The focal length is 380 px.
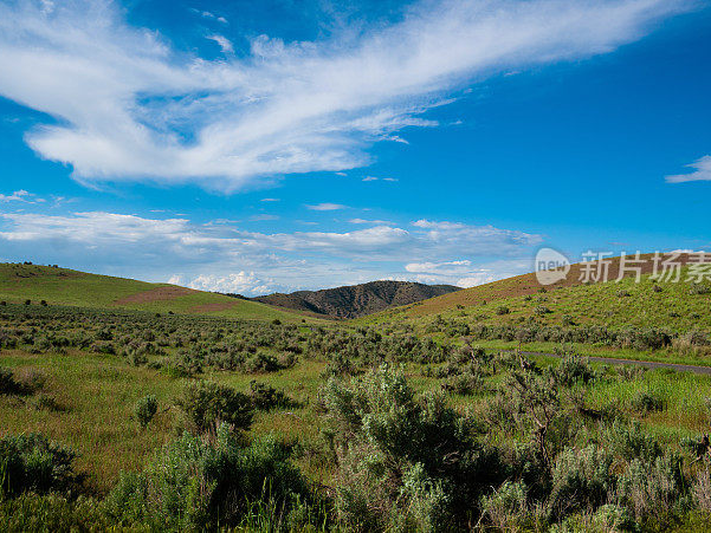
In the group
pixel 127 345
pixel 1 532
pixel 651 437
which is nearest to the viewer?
pixel 1 532

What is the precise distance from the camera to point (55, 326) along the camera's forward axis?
36857 millimetres

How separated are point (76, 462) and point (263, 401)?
5.71 meters

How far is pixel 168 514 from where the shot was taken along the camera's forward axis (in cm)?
421

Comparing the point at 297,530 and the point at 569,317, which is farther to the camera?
the point at 569,317

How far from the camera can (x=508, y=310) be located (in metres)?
57.1

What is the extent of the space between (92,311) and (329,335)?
5685 centimetres

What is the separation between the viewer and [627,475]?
18.1ft

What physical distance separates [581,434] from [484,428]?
2.18m

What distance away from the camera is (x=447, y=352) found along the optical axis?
22479mm

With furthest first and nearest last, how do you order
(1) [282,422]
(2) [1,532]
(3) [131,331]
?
(3) [131,331]
(1) [282,422]
(2) [1,532]

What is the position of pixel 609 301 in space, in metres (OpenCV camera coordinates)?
(30.91, 4.47, 49.30)

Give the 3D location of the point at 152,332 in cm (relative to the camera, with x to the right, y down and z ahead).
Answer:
(-2039, 667, 3582)

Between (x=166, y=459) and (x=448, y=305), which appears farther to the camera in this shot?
(x=448, y=305)

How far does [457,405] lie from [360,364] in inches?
365

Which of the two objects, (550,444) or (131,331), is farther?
(131,331)

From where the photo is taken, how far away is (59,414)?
9.05 meters

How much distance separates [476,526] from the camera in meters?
4.32

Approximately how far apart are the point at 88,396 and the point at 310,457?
8.80 metres

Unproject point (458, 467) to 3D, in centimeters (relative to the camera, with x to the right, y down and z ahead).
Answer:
(132, 266, 510)

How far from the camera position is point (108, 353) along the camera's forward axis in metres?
22.1

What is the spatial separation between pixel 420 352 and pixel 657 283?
151 feet

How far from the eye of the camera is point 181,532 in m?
3.99
